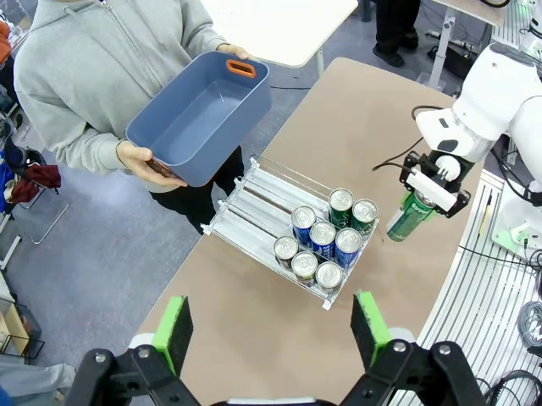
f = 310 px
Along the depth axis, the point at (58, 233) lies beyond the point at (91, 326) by 15 inches.
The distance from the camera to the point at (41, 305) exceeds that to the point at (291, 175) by 36 inches.
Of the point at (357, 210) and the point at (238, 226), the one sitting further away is the point at (238, 226).
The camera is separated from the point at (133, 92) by 23 inches.
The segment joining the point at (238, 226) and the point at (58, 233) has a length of 79 inches.
